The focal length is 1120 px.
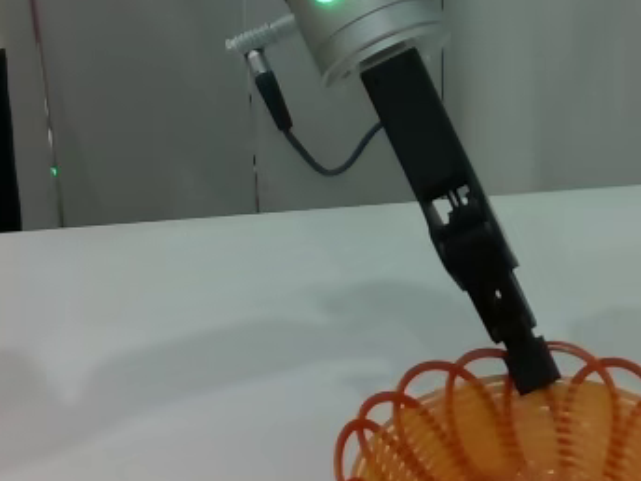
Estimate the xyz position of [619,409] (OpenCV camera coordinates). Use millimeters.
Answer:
(113, 64, 421)

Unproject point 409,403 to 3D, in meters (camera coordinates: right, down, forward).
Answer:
(0.034, 0.062, 0.427)

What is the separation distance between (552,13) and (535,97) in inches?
5.24

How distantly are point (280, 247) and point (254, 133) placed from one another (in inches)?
50.72

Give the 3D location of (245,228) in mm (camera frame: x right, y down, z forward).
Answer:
(-50, -8, 755)

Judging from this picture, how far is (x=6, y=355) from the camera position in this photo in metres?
0.59

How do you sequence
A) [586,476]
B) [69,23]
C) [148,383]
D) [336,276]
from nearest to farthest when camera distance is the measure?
[586,476]
[148,383]
[336,276]
[69,23]

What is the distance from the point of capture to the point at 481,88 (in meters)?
1.78

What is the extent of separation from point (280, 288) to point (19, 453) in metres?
0.20

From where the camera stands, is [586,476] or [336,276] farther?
[336,276]

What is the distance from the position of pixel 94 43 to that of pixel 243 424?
1.46m

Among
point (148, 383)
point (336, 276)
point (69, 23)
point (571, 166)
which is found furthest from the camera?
point (69, 23)

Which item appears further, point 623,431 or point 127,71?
point 127,71

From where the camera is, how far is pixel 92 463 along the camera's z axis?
491 mm

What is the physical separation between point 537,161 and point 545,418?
3.826 ft

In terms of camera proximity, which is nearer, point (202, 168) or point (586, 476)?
point (586, 476)

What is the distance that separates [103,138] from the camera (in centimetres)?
194.7

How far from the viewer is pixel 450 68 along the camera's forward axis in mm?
1959

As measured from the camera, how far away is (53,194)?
77.39 inches

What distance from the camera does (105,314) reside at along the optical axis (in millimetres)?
631

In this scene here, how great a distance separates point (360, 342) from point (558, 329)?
108 millimetres

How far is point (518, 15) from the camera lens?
5.175 feet

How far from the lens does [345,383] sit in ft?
1.81
